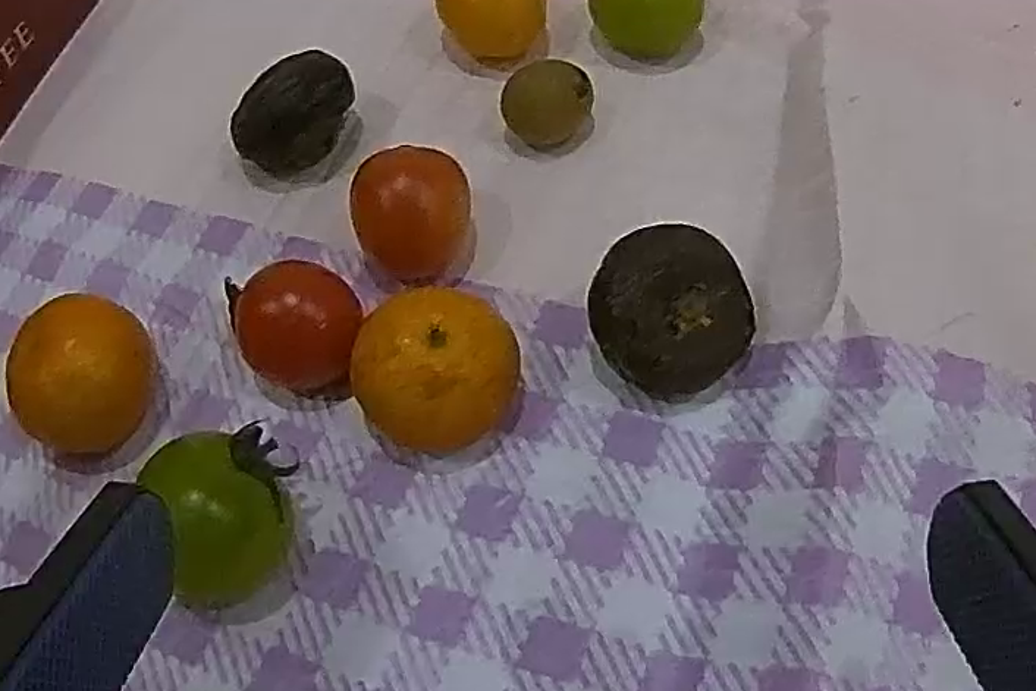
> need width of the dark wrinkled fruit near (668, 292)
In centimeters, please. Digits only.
3.8
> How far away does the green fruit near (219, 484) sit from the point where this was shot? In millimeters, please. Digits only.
169
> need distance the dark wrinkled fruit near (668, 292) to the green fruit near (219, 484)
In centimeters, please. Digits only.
10.6
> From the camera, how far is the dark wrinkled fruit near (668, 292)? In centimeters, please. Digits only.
20.2
